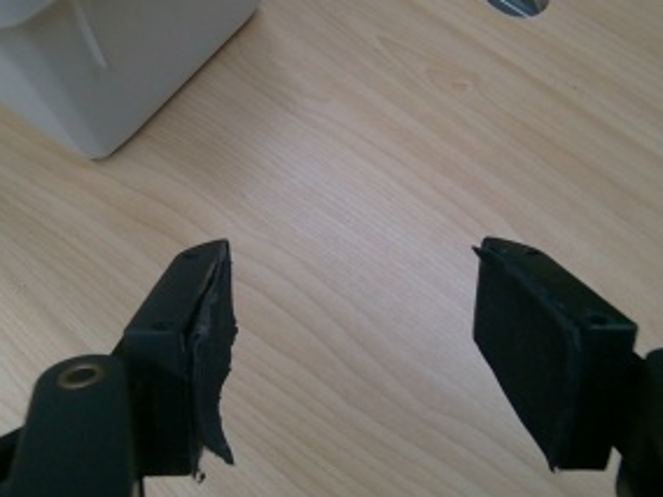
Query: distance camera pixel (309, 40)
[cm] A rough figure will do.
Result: around 33 cm
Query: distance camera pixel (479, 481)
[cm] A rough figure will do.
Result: around 25 cm
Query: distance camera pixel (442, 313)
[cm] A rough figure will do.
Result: around 27 cm
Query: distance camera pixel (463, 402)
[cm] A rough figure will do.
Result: around 26 cm
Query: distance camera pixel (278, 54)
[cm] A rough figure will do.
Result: around 32 cm
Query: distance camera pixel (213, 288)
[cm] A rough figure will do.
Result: around 8 cm
